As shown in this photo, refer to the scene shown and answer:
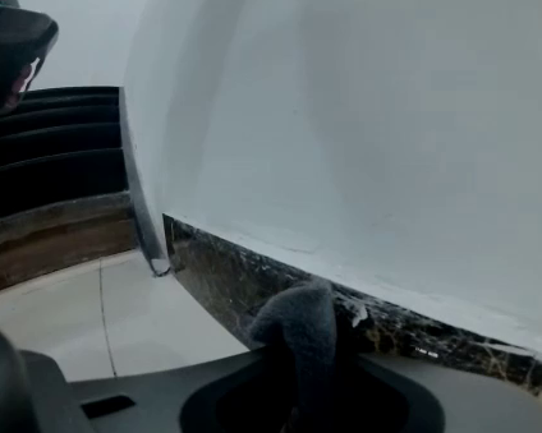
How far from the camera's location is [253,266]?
0.163 meters

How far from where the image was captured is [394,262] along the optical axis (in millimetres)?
86

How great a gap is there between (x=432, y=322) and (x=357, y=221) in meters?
0.069

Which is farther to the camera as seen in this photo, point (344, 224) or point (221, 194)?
point (221, 194)

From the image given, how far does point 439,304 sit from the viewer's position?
0.065 m

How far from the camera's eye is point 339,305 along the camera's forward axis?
101 mm

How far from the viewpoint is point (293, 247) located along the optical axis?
138 mm

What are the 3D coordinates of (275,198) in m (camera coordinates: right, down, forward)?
(0.003, -0.014, 0.150)

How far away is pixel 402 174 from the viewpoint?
8.5 cm

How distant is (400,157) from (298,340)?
0.363ft

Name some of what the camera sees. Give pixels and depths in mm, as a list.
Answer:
- cloth (303, 348): 83 mm
- baseboard (453, 342): 52 mm

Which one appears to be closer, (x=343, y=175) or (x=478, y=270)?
(x=478, y=270)

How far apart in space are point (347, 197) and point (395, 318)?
7.4cm

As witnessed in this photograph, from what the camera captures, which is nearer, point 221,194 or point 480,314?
point 480,314

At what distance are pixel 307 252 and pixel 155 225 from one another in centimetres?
41.7

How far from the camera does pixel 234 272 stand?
0.186m

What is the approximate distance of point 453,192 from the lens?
6.6 centimetres

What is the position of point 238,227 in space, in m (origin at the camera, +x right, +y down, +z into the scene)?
(-0.031, 0.011, 0.186)
